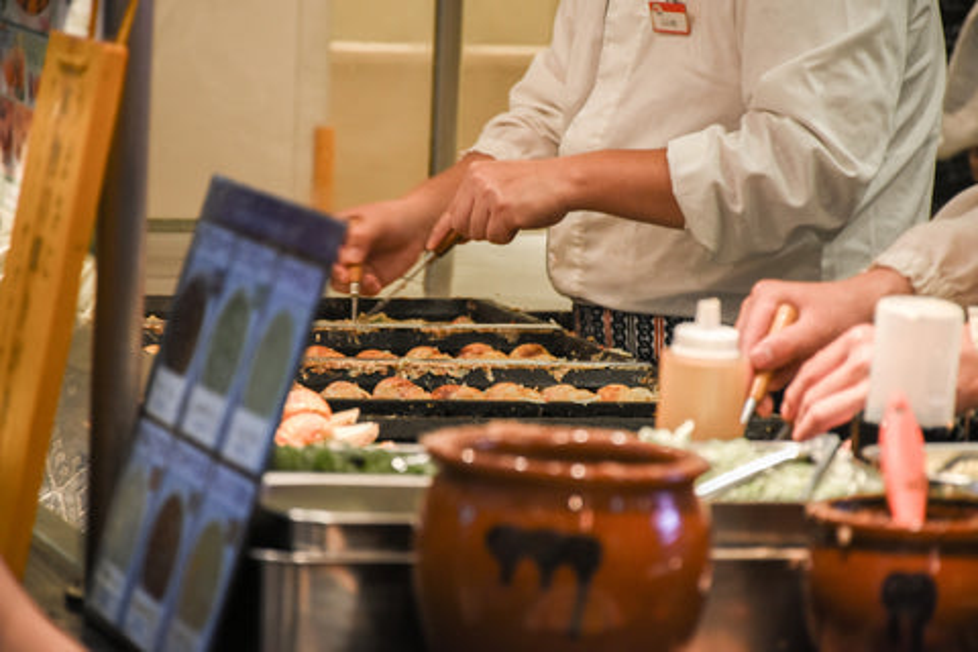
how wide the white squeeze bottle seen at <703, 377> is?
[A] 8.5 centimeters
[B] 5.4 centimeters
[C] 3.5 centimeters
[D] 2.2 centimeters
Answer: A
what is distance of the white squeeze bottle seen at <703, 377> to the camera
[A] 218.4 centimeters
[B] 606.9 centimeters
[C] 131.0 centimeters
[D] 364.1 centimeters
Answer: A
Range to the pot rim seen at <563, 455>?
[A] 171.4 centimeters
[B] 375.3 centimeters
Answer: A
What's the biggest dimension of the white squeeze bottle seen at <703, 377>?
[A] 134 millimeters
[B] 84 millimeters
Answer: A
